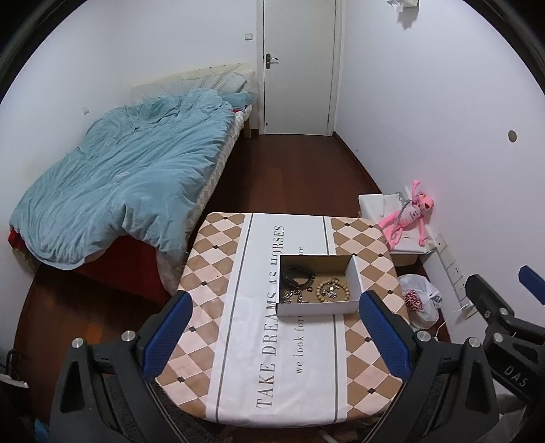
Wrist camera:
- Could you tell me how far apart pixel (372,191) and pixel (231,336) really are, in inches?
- about 61.5 in
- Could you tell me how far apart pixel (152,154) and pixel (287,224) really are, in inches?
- about 28.4 in
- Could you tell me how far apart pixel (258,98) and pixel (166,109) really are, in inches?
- about 41.4 in
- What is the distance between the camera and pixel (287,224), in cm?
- about 63.8 cm
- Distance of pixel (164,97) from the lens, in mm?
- about 1477 mm
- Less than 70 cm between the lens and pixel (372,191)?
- no
